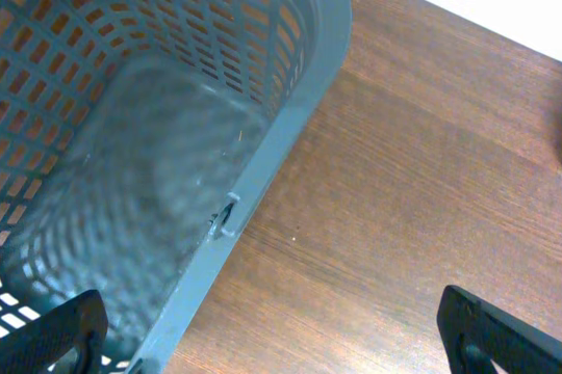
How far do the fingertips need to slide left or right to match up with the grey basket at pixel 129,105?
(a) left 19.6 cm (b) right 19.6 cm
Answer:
(a) left 19.6 cm
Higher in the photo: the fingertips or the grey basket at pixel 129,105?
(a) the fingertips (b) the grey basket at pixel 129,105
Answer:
(b) the grey basket at pixel 129,105
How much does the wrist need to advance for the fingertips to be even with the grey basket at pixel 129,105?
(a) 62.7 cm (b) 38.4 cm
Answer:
(b) 38.4 cm
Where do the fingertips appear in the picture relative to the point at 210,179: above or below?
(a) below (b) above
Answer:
(a) below
